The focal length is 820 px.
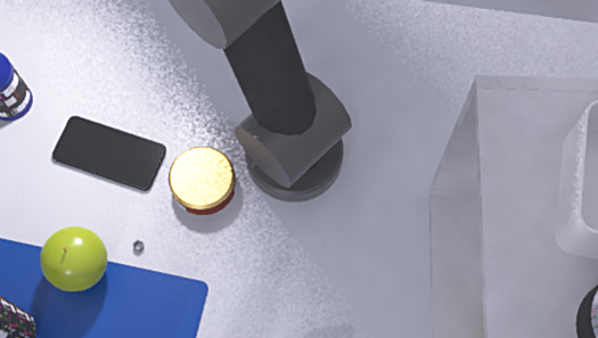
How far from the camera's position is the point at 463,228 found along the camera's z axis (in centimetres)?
103.2

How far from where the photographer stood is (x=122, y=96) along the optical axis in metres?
1.12

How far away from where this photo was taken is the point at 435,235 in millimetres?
1029

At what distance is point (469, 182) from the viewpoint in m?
1.00

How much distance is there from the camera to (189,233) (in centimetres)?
104.7

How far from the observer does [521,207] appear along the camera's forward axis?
28.45 inches

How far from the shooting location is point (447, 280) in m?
1.01

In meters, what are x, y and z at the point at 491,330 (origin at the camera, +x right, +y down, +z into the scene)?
(0.161, 0.135, 0.684)

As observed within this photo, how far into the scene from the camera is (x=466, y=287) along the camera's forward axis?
1005mm

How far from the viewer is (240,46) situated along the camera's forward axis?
0.82 metres
